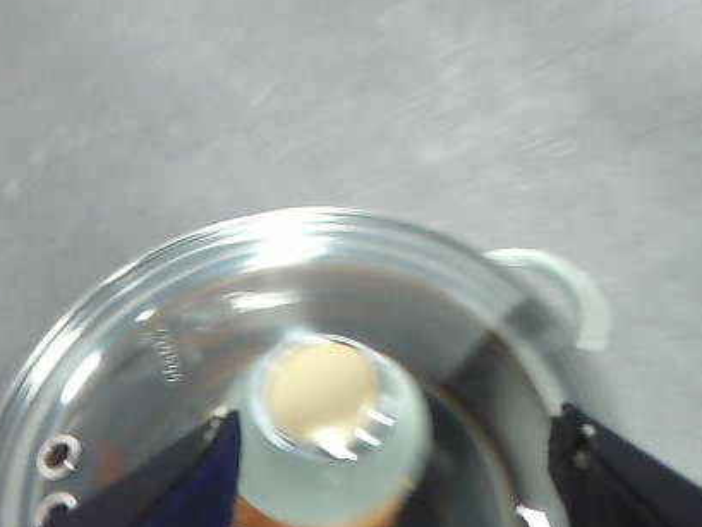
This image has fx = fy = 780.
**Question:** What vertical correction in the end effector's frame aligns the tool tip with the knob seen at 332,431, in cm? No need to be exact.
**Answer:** Down: 6 cm

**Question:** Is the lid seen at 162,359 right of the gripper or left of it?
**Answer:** Left

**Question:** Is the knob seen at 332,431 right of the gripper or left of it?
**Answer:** Left

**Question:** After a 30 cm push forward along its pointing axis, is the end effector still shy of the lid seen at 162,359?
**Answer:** Nope

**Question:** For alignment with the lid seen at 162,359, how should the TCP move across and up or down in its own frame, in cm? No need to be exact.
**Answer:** Left: 10 cm, then down: 8 cm

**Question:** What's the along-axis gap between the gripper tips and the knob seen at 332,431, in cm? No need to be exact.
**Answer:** 9 cm

